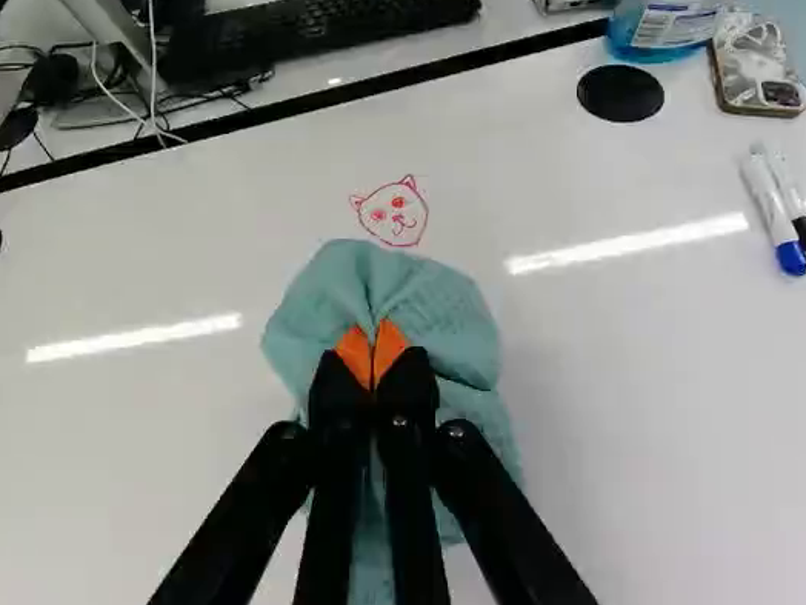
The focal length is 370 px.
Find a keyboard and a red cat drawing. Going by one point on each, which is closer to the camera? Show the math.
Keyboard: at (237, 40), depth ≈ 51.0 cm
Red cat drawing: at (391, 213), depth ≈ 40.1 cm
Compare the depths: 40.1 < 51.0
Answer: red cat drawing
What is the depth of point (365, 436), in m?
0.126
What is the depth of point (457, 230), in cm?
38.0
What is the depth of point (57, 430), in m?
0.357
